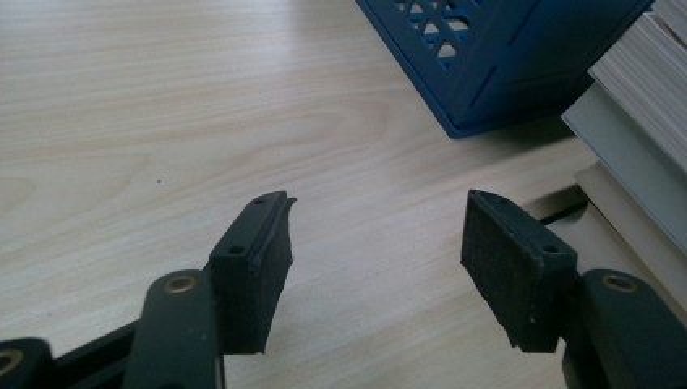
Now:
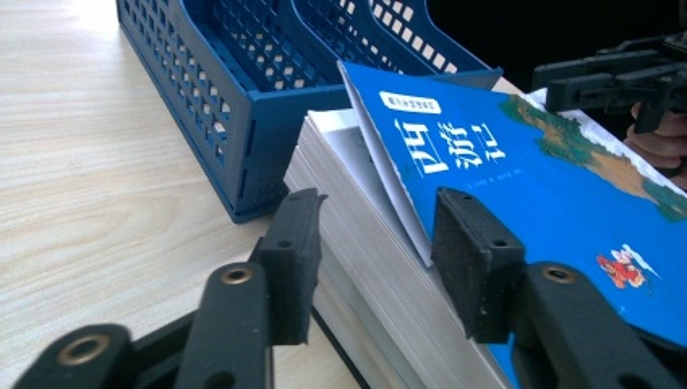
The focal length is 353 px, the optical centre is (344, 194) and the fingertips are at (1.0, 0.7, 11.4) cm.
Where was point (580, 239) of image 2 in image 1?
out of view
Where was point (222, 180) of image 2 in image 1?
[439, 87]
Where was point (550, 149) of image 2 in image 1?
out of view
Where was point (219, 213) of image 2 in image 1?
[434, 124]
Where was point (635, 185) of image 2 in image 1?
out of view
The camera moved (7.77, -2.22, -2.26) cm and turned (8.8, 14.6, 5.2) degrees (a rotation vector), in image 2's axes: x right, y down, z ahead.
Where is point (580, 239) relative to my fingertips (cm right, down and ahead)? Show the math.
In image 1: out of view, so can't triangulate
Estimated depth ≈ 17.0 cm
Right of the camera = (x − centre x) × depth / focal length = (580 − 344) × 17.0 / 353 = 11.4 cm
Down from the camera = (y − centre y) × depth / focal length = (239 − 194) × 17.0 / 353 = 2.2 cm
Offset = (right, down, depth) − fingertips = (11.4, 2.2, 17.0) − (1.0, 0.7, 11.4) = (10.4, 1.5, 5.6) cm
Would the fingertips close on that exact spot? no
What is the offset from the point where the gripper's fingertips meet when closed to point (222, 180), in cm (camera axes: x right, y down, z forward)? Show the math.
In image 1: (439, 87)
Lens distortion: small
With the camera's turn undone = (439, 87) rotated by (-8.8, -14.6, -5.2) degrees = (338, 143)
Parallax in x = 338 − 222 = 116 px
Pixels from centre = 338 − 344 = -6 px
Depth = (focal length × move right − pixels from centre × move ahead) / parallax = (353 × 7.77 − (-6) × (-2.26)) / 116 = (2742.81 − 13.56) / 116 = 2729.25 / 116 = 23.5 cm
Right of the camera = (x − centre x) × depth / focal length = (222 − 344) × 23.5 / 353 = -8.1 cm
Down from the camera = (y − centre y) × depth / focal length = (180 − 194) × 23.5 / 353 = -0.9 cm
Offset = (right, down, depth) − fingertips = (-8.1, -0.9, 23.5) − (1.0, 0.7, 11.4) = (-9.1, -1.6, 12.1) cm
Would the fingertips close on that exact spot? no
